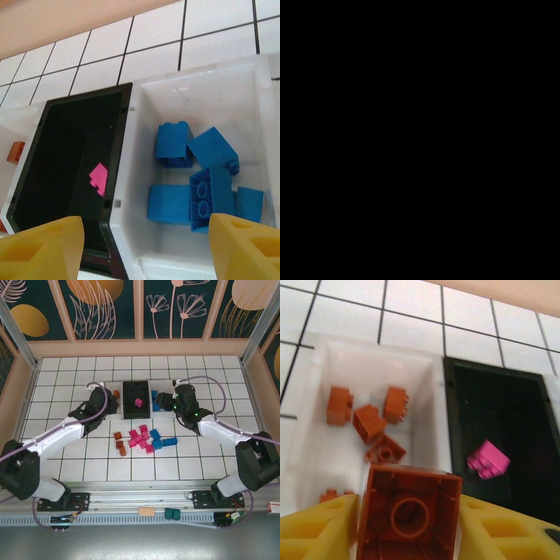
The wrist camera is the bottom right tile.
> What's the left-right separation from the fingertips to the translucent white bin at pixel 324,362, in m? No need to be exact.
Left 0.07 metres.
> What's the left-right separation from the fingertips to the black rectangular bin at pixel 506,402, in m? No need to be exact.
Right 0.13 metres.
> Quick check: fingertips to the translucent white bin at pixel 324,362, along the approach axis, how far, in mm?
138 millimetres.
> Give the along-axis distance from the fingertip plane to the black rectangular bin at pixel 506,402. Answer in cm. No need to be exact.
20 centimetres.
